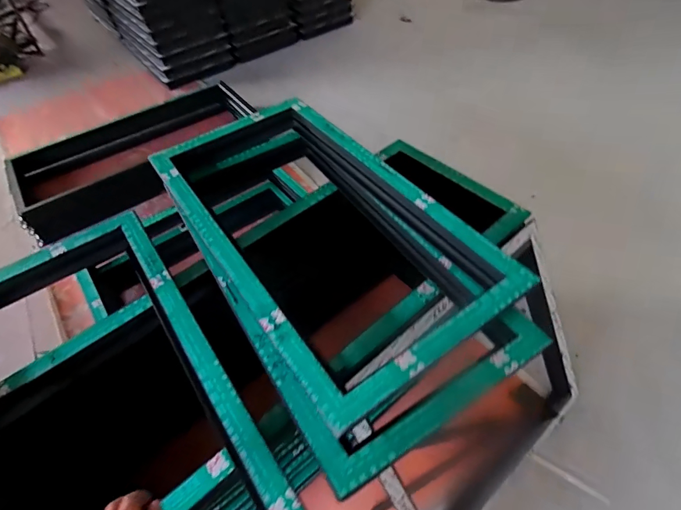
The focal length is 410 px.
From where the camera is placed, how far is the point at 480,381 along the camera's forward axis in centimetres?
73.2

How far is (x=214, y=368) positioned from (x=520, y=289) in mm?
600

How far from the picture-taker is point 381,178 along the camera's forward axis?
3.345ft

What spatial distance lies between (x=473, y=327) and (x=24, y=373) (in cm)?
95.0

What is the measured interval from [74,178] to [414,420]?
246.2 centimetres

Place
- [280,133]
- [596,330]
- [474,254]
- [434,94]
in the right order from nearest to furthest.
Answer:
[474,254]
[280,133]
[596,330]
[434,94]

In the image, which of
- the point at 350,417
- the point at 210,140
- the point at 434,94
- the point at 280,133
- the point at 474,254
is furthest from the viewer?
the point at 434,94

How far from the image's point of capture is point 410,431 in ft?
2.25

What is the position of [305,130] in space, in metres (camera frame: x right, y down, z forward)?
(-0.106, -0.375, 1.225)

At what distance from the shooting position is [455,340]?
0.72m

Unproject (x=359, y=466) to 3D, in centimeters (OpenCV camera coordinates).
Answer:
(3.0, 33.7, 64.8)

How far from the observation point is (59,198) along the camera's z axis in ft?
6.42

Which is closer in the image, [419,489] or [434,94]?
[419,489]

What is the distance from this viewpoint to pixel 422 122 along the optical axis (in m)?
2.53

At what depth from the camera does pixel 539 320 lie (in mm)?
1274

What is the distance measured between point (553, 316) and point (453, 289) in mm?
571

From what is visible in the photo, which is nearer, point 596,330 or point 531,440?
point 531,440

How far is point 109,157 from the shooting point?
2.43 m

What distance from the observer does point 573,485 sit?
1.25m

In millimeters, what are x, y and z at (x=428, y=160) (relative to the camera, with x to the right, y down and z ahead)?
(266, -285, 1222)

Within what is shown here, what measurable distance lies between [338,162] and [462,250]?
0.46m

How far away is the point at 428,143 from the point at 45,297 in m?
2.14

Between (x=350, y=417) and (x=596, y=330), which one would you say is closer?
(x=350, y=417)
